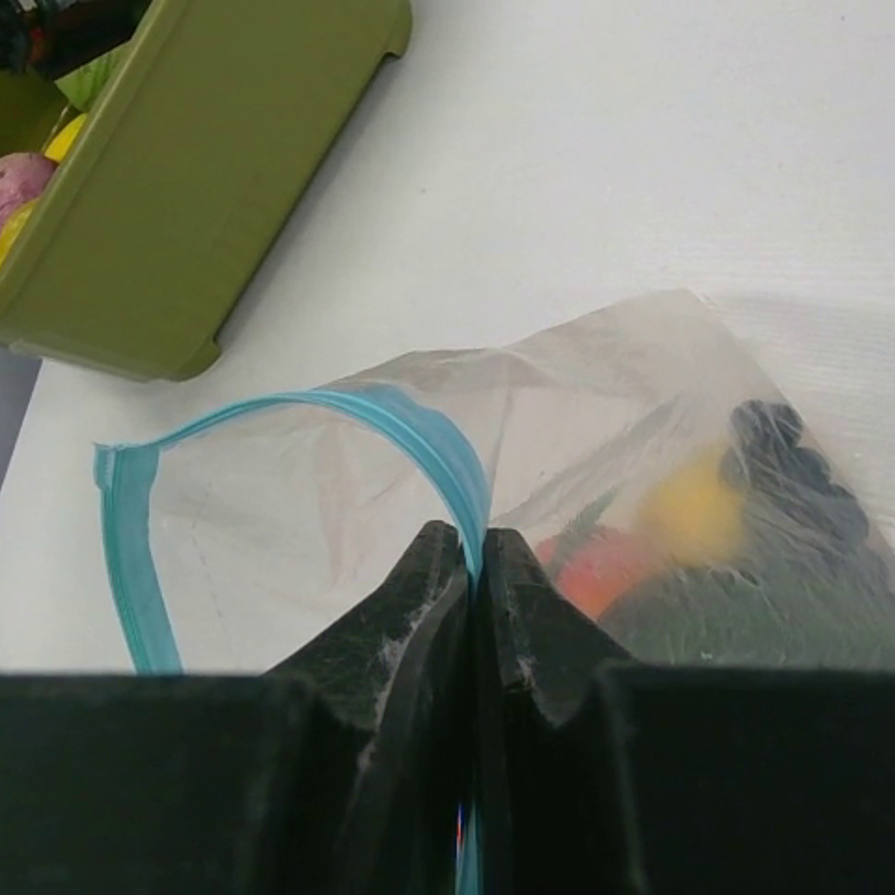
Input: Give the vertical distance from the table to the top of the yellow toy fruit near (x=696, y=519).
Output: 22 mm
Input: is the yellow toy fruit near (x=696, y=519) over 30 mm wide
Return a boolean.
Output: true
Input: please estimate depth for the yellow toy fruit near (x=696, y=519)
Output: 359 mm
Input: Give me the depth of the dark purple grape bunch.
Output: 360 mm
